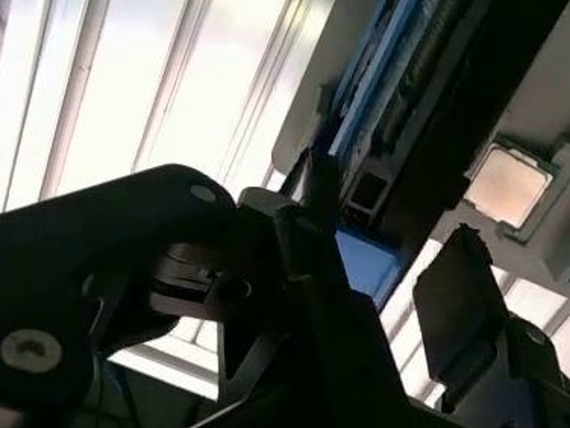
Comparing how far point (404, 173) and point (88, 93) are from the camera, the farther is point (88, 93).
Point (152, 358) lies at roughly 36.7 centimetres from the camera.
Between point (240, 366) and point (25, 151), the nearer to the camera turns out to be point (240, 366).
The picture puts point (276, 160) at a depth of 29.5 centimetres.
In the real scene, point (88, 93) and point (240, 366) are separated by 23.1 centimetres, point to point.
Measured from the camera, point (414, 167) is 13.1 centimetres away.
